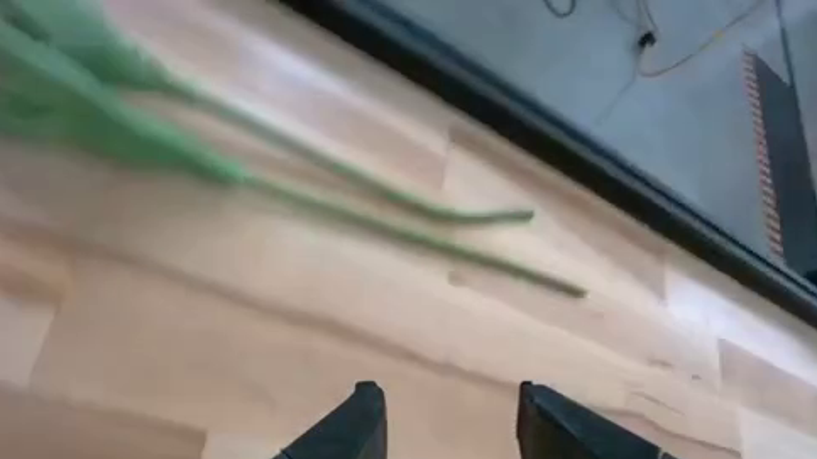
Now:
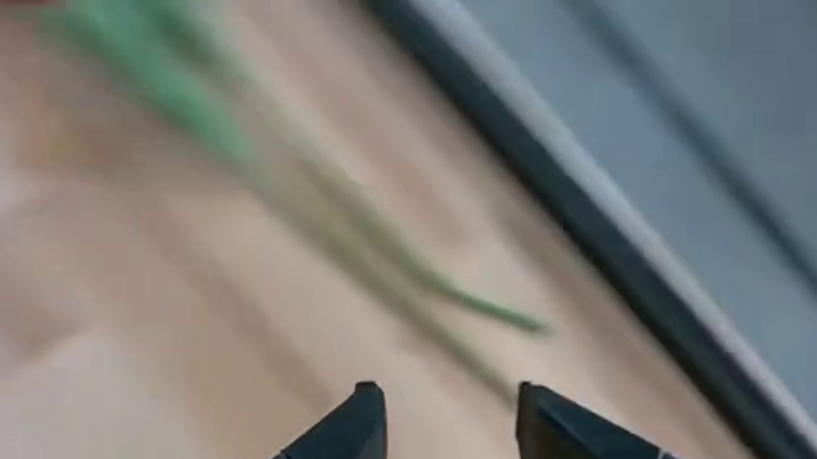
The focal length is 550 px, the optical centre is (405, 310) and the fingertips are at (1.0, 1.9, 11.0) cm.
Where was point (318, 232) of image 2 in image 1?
[333, 214]
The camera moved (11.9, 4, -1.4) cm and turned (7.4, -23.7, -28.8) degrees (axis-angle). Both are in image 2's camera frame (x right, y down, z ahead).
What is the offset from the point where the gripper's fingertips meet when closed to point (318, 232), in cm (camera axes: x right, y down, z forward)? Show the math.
In image 1: (333, 214)
Lens distortion: small
With the camera's turn undone = (333, 214) rotated by (-7.4, 23.7, 28.8) degrees = (595, 316)
Disparity in x = 595 - 318 = 277 px
Pixels from centre = 595 - 405 = 190 px
Depth = (focal length · move right - pixels from centre · move ahead) / disparity = (550 · 11.9 - 190 · (-1.4)) / 277 = (6545 - (-266)) / 277 = 6811 / 277 = 24.6 cm
Right of the camera = (x - centre x) · depth / focal length = (318 - 405) · 24.6 / 550 = -3.9 cm
Down from the camera = (y - centre y) · depth / focal length = (232 - 310) · 24.6 / 550 = -3.5 cm
From the fingertips = (right, down, depth) - fingertips = (-3.9, -3.5, 24.6) - (1.0, 1.9, 11.0) = (-4.9, -5.4, 13.6) cm
Would closing now pinch that exact spot? no
